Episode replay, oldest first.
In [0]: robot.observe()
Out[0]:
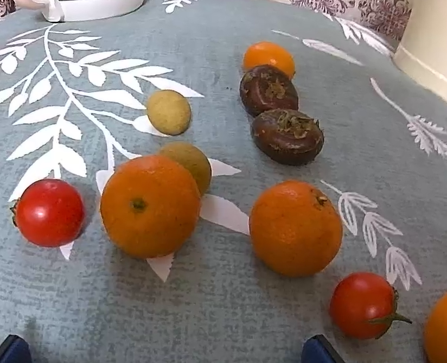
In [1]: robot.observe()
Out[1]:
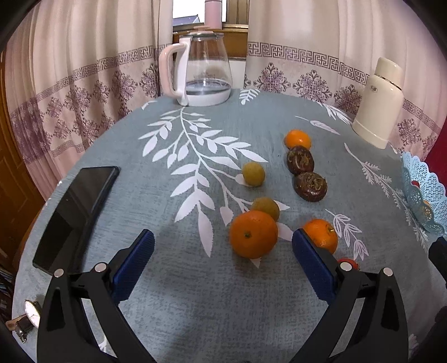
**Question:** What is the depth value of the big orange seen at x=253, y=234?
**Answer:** That's 12.1 cm.

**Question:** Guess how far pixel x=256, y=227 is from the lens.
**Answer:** 12.3 cm or so.

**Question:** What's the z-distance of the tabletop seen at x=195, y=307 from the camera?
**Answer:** 10.3 cm or so.

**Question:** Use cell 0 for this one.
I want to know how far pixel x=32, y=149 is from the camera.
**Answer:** Roughly 16.8 cm from the viewpoint.

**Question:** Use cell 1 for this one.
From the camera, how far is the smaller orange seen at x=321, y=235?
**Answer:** That's 11.8 cm.

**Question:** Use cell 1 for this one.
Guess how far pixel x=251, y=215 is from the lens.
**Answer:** 13.1 cm.

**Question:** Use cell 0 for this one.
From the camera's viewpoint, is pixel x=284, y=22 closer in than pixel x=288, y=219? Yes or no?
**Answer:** No.

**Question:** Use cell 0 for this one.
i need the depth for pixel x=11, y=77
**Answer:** 22.6 cm, roughly.

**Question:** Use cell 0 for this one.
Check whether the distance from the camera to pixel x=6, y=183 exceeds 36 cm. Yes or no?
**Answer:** No.

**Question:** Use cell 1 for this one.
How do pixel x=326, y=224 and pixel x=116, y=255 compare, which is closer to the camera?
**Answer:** Pixel x=116, y=255 is the nearer one.

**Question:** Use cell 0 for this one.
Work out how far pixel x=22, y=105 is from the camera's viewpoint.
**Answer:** Approximately 19.9 cm.

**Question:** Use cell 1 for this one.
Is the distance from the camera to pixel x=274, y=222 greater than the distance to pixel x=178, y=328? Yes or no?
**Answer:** Yes.

